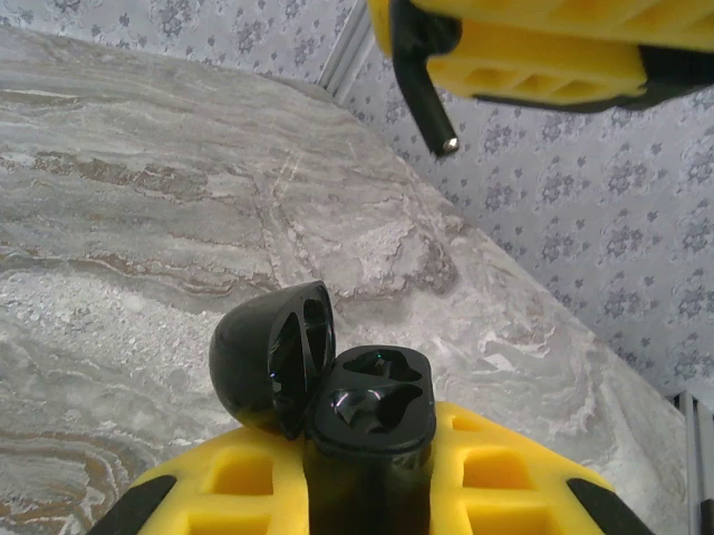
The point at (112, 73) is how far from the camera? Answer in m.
approximately 0.422 m
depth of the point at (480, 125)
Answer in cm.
approximately 67.5 cm
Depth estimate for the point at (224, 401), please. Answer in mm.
approximately 66 mm
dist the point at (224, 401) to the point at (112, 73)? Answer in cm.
approximately 47.0 cm
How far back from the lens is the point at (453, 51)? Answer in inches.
approximately 3.5 in
